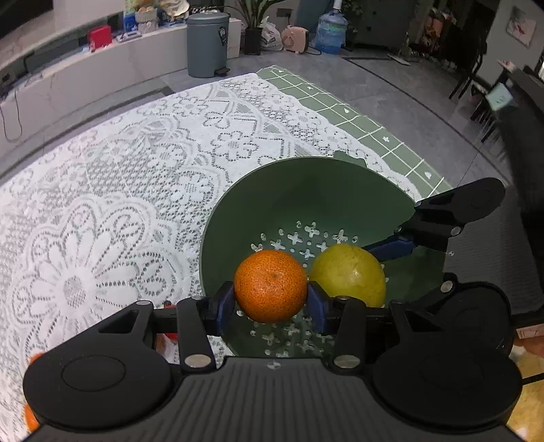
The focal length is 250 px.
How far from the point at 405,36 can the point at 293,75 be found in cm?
331.1

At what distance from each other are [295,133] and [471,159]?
5.344 ft

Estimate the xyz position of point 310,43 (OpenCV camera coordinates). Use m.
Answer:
(0.350, -1.719, 1.901)

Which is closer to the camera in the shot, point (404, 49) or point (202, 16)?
point (202, 16)

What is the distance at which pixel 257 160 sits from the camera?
1.085 ft

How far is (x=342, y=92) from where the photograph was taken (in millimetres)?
1411

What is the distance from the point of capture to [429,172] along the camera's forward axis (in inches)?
15.03

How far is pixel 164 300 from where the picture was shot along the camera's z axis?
8.44 inches

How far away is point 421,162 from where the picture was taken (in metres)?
0.393

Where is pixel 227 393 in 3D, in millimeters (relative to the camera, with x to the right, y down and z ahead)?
(-11, 38, 49)

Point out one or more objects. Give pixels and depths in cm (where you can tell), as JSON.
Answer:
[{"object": "green perforated bowl", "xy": [306, 184], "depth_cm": 23.6}, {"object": "grey bin", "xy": [207, 44], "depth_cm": 113.6}, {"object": "white lace cloth", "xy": [102, 190]}]

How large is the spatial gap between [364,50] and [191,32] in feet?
6.913

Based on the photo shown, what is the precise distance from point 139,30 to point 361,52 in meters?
2.176

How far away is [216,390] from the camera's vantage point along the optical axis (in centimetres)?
5.0

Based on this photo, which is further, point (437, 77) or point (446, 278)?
point (437, 77)

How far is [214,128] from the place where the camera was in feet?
1.185

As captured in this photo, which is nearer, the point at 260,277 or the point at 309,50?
the point at 260,277

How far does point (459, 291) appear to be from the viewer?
0.312 feet
